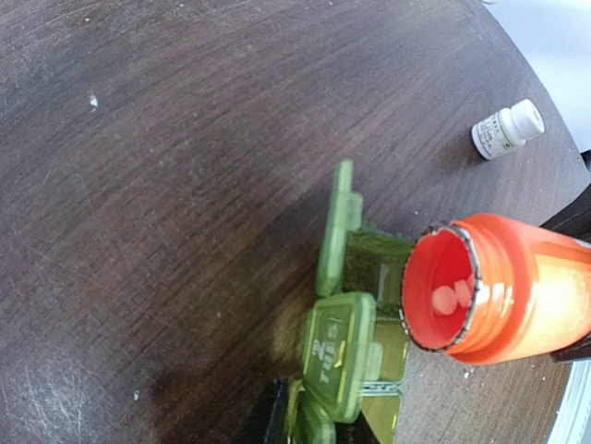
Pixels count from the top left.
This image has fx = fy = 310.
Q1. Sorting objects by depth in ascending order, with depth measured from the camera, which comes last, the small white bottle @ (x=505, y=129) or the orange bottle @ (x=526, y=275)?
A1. The small white bottle.

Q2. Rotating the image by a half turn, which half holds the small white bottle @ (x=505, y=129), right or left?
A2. Left.

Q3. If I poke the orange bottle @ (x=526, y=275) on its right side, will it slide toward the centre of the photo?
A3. Yes.

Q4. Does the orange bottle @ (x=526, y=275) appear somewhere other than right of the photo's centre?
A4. No.

